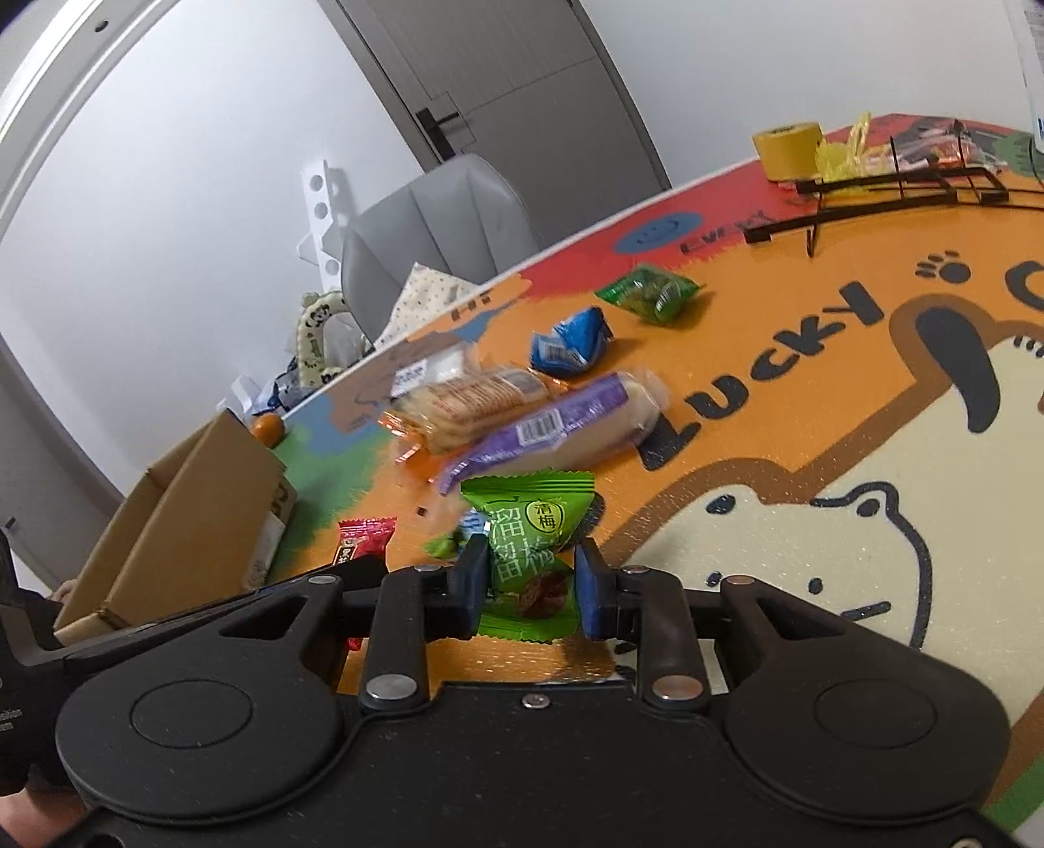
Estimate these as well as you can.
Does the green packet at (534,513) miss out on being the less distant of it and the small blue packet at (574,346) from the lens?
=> No.
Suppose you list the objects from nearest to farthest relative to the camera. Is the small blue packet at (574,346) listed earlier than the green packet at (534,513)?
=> No.
